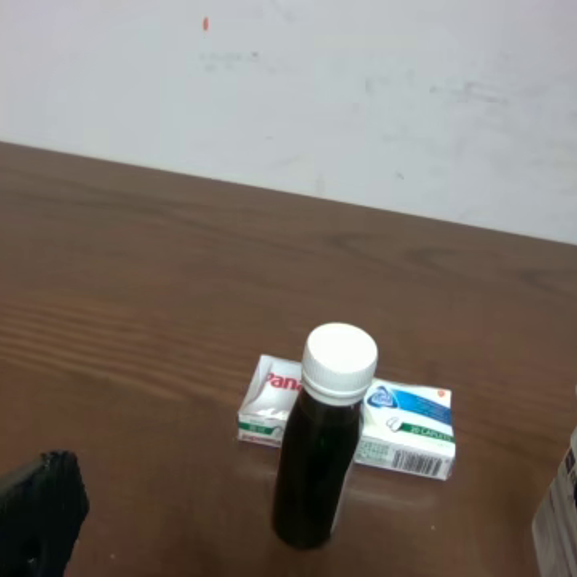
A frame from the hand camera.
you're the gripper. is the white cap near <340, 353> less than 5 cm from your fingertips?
no
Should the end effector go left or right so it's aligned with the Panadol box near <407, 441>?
Right, judging by the image.
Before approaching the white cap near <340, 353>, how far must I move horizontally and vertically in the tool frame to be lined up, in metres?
The in-plane displacement from the gripper axis to the white cap near <340, 353> amounts to 0.010 m to the right and 0.042 m down.
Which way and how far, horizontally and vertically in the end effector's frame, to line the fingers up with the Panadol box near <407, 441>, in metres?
It's 0.050 m to the right and 0.125 m down.
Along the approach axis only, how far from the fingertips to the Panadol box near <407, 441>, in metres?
0.146 m.
